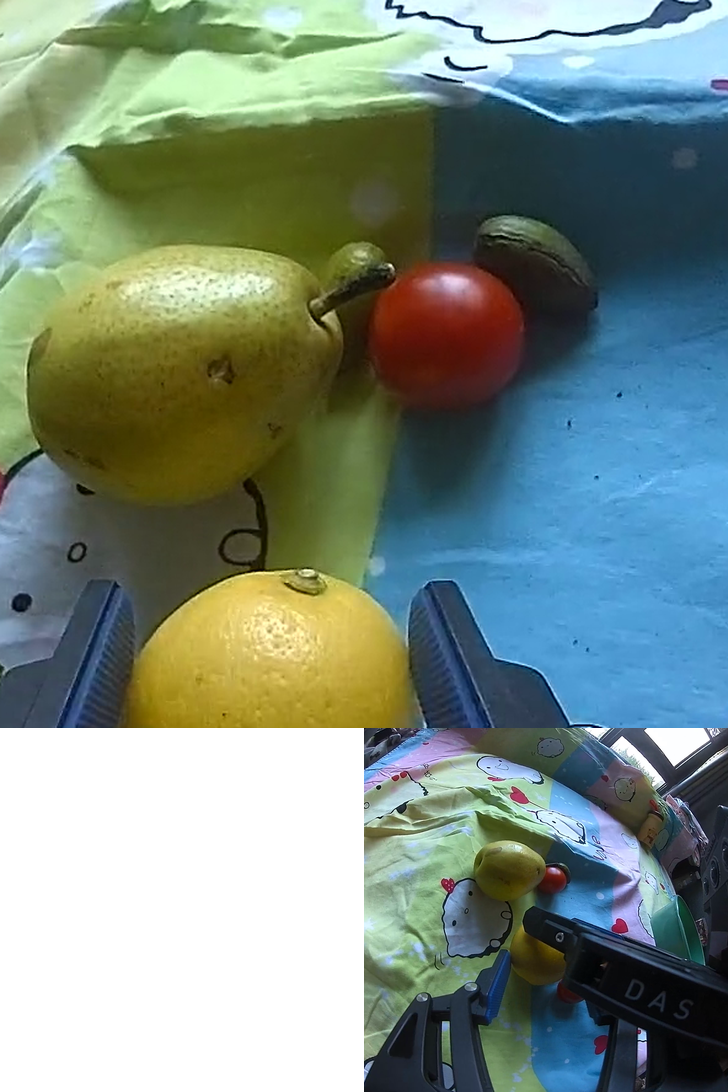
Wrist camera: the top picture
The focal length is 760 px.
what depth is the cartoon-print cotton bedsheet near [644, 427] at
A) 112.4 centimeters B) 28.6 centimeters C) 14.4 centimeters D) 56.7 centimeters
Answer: C
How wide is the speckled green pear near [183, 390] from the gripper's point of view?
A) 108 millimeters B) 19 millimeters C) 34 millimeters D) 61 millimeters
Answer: D
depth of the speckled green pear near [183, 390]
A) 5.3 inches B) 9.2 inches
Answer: A
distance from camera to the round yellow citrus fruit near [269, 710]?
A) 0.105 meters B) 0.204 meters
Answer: A
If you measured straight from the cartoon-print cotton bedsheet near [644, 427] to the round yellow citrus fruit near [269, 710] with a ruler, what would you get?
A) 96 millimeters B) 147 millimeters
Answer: A
